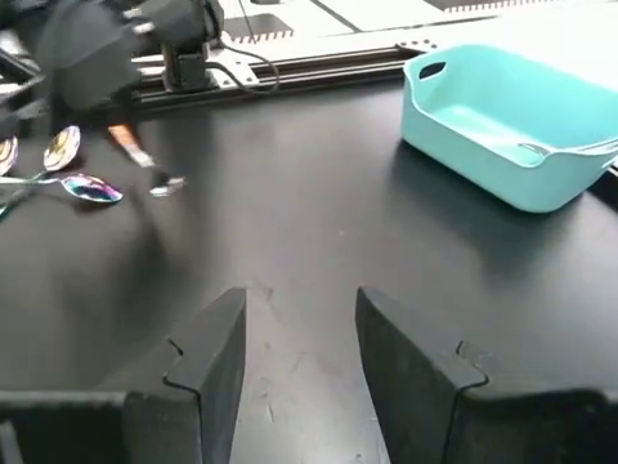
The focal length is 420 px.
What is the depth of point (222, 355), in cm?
7.1
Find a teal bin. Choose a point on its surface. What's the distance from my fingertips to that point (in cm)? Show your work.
Where the fingertips would meet: at (302, 305), depth: about 10.9 cm
Teal bin: at (524, 123), depth: about 46.7 cm
Ahead = object depth - fingertip depth = 46.7 - 10.9 = 35.8 cm
Right of the fingertips: about 28.6 cm
Down from the fingertips: about -14.3 cm
Straight-line distance = sqrt(ahead^2 + right^2 + down^2) = sqrt(35.8^2 + 28.6^2 + (-14.3)^2) = 48.0 cm
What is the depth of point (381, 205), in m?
0.398
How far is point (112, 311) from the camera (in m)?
0.308
